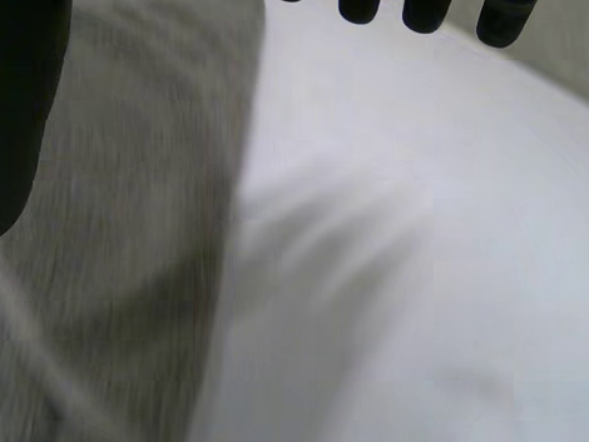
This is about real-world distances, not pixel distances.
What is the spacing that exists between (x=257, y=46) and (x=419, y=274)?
24.3cm

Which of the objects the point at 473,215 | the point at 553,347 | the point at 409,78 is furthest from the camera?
the point at 409,78

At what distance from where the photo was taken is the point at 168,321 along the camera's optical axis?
0.205m

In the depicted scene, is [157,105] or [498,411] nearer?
[498,411]

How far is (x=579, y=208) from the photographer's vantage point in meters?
0.392

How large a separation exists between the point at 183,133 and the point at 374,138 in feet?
0.476

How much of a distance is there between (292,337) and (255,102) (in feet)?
0.614

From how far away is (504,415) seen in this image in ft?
0.747

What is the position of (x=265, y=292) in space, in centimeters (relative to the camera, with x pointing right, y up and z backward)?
(-1.4, -3.3, -23.2)

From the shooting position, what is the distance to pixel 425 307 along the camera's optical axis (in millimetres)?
259

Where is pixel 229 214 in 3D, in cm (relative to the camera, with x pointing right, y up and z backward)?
(-3.4, 0.3, -26.0)

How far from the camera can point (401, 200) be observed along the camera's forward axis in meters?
0.318

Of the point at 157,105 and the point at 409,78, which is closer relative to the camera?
the point at 157,105

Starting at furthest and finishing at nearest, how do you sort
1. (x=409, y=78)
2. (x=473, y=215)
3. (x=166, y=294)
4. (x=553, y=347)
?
(x=409, y=78) > (x=473, y=215) > (x=553, y=347) > (x=166, y=294)

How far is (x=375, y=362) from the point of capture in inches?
8.85

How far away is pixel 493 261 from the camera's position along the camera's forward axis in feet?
1.003

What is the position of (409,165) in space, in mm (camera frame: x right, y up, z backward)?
(80, 39, -351)

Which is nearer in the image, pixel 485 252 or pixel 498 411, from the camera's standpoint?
pixel 498 411

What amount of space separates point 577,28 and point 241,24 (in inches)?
16.40

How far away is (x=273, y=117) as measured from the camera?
34.1 centimetres

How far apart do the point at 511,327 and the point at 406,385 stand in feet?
0.271

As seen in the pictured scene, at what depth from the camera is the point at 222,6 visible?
0.432 meters

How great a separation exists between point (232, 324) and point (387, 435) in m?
0.077
